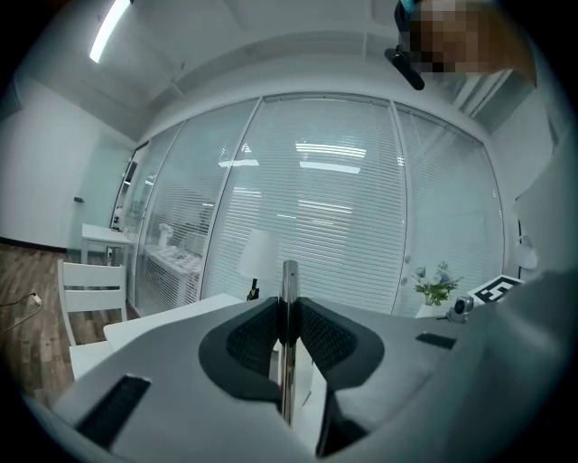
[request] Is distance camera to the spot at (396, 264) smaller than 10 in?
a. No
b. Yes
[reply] a. No
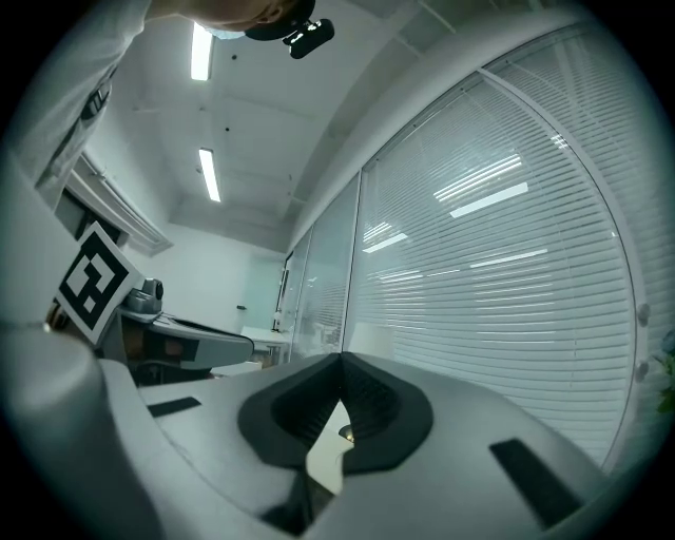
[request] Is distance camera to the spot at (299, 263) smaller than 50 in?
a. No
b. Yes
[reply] a. No
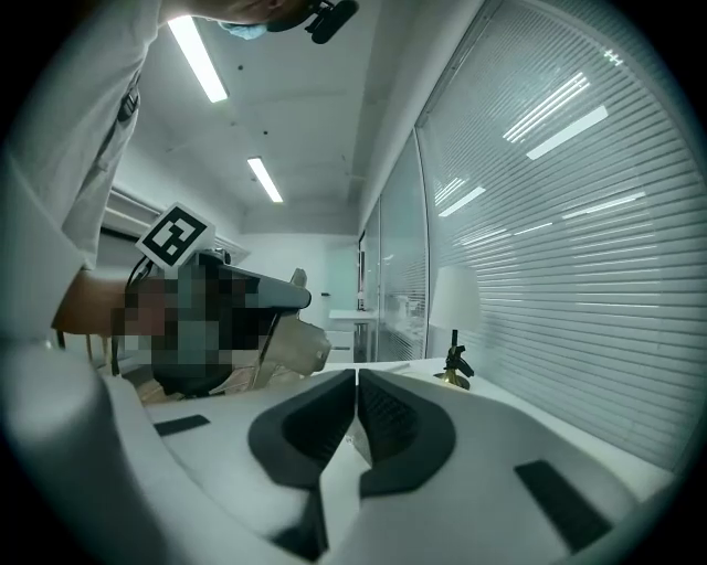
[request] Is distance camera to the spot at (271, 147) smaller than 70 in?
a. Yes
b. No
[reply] b. No
